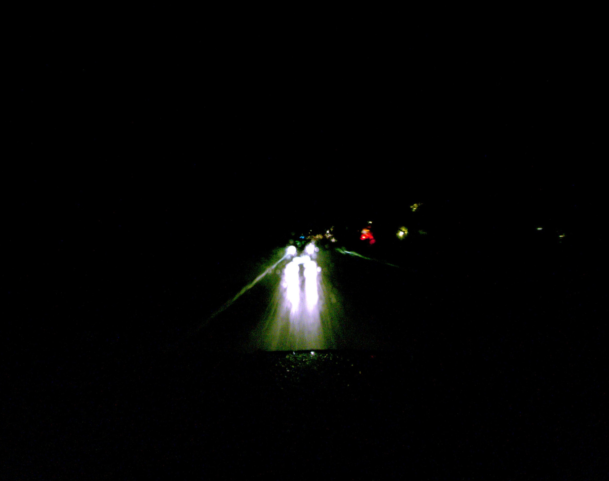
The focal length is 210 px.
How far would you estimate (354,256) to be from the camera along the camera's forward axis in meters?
18.6

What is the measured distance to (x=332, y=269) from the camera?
11.4 meters

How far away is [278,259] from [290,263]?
257 centimetres

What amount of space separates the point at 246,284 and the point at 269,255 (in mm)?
12064

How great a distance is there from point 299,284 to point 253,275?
271 cm

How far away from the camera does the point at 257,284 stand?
8388 mm

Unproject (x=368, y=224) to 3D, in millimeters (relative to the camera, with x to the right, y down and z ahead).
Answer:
(5310, -1560, 18088)

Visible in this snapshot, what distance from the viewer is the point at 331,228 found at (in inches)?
2312

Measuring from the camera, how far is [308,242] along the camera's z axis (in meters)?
19.2

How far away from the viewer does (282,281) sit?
8766 millimetres

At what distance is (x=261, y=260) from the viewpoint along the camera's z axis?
1512 centimetres

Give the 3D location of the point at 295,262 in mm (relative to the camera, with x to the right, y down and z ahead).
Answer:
(-757, 1481, 16211)

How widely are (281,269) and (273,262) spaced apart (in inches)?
128

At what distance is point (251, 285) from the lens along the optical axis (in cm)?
774

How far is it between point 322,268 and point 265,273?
331 centimetres

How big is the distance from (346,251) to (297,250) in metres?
9.35

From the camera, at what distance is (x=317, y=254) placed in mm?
22267

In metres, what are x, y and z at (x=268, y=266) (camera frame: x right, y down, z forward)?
(-2.23, 1.43, 12.79)
